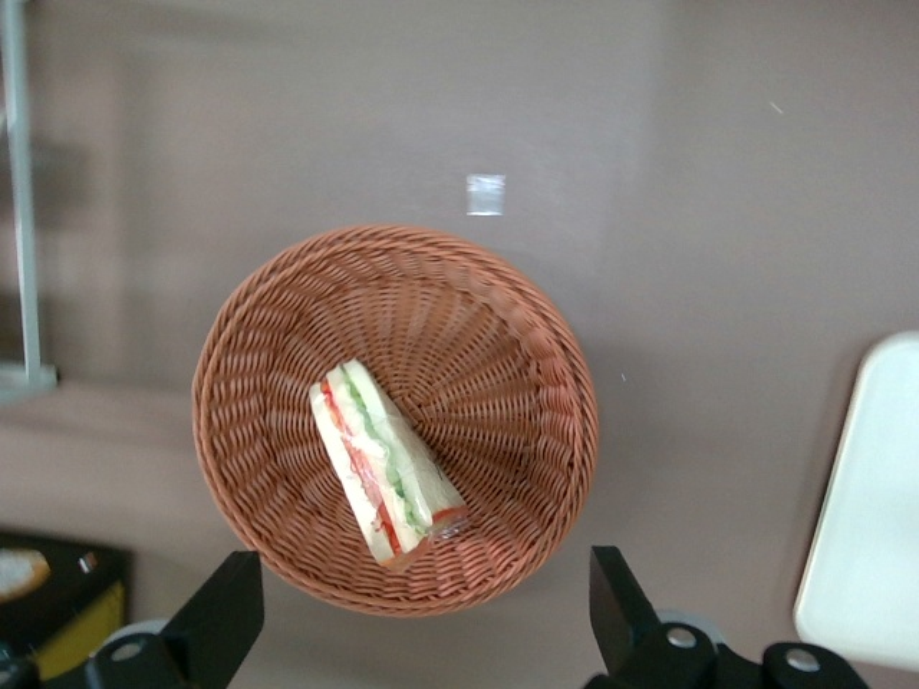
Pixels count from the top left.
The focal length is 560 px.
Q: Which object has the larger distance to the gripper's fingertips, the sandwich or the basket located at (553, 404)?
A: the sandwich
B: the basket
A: B
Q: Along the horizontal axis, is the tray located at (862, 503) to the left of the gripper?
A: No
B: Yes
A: A
